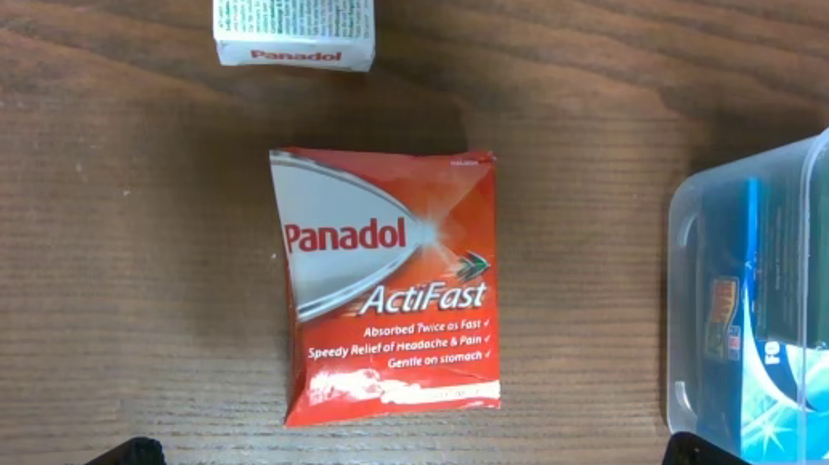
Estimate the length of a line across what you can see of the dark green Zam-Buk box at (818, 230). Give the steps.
Physical size ≈ 5.7 cm
Edge pixels: (818, 157), (818, 347)
Size in pixels = 347 - 157 = 190 px
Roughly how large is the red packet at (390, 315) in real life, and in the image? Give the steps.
Physical size ≈ 7.8 cm
Edge pixels: (382, 154), (396, 412)
Size in pixels = √((396 - 382)² + (412 - 154)²) = 258 px
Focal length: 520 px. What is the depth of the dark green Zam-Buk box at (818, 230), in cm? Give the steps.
Depth = focal length × physical size / size in pixels = 520 × 5.7 / 190 = 15.6 cm
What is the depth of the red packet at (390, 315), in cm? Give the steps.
Depth = focal length × physical size / size in pixels = 520 × 7.8 / 258 = 15.7 cm
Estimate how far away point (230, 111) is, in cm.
18.0
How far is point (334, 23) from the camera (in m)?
0.16
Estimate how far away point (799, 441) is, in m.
0.18
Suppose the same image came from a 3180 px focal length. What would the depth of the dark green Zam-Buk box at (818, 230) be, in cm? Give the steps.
Depth = focal length × physical size / size in pixels = 3180 × 5.7 / 190 = 95.4 cm
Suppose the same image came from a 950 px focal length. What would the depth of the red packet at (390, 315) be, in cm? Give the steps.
Depth = focal length × physical size / size in pixels = 950 × 7.8 / 258 = 28.7 cm
